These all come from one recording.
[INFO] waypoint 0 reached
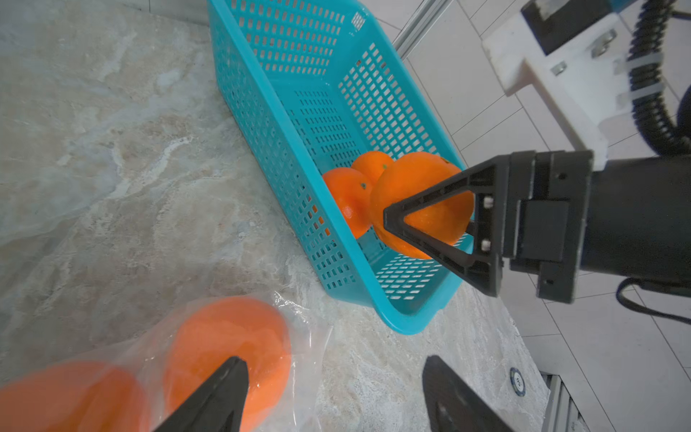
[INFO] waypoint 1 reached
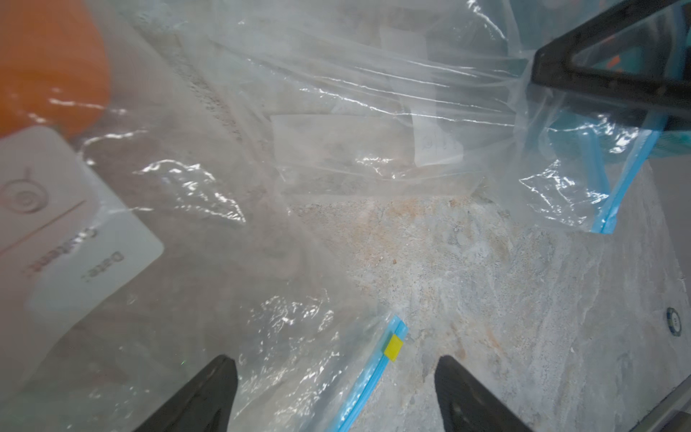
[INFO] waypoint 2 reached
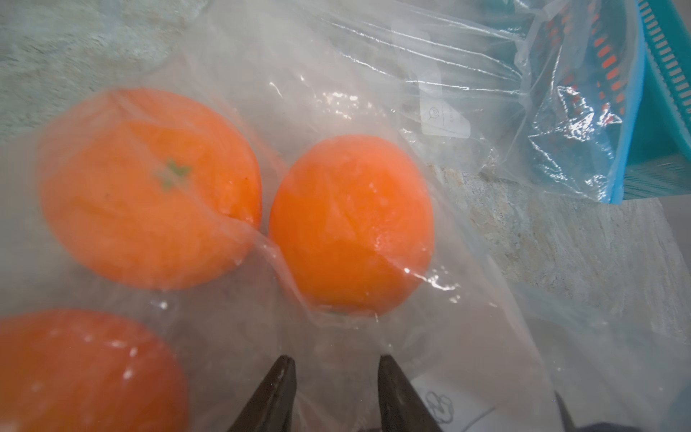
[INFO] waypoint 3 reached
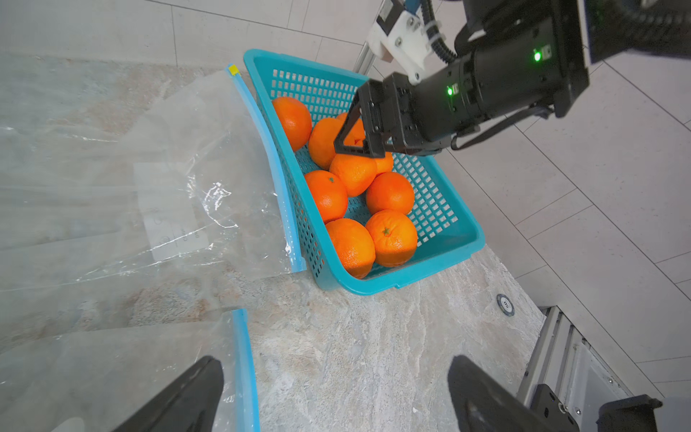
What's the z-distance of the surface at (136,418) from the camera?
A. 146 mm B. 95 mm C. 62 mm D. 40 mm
C
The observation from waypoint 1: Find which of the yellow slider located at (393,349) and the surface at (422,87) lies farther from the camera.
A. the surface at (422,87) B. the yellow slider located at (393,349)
A
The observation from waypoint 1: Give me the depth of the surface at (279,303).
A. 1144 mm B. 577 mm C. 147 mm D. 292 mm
C
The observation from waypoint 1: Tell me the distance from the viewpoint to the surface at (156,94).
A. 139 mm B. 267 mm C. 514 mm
A
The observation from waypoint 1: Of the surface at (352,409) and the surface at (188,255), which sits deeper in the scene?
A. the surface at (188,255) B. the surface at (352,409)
B
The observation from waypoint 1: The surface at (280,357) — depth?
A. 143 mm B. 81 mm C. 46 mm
A
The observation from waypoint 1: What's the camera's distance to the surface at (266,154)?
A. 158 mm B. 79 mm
A
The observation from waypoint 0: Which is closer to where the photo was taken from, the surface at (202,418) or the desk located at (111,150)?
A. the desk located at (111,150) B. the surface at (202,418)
B
